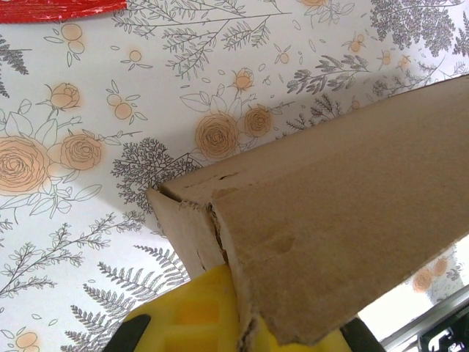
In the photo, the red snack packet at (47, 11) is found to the left of the gripper.
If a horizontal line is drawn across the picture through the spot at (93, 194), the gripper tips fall below it.
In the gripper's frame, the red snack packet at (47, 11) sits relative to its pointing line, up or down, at 88 millimetres up.
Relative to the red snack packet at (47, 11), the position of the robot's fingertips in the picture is lower.
